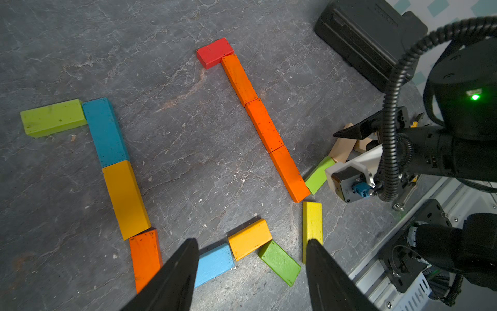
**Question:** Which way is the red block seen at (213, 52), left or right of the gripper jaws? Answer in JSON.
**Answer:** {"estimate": "left"}

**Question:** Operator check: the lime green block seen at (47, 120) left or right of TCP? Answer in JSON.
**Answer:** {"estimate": "left"}

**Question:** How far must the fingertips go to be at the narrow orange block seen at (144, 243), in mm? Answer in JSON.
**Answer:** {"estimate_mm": 188}

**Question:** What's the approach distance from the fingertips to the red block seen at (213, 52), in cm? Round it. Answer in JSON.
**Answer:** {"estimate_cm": 28}

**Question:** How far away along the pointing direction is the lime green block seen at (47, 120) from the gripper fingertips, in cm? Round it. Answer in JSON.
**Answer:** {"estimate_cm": 15}

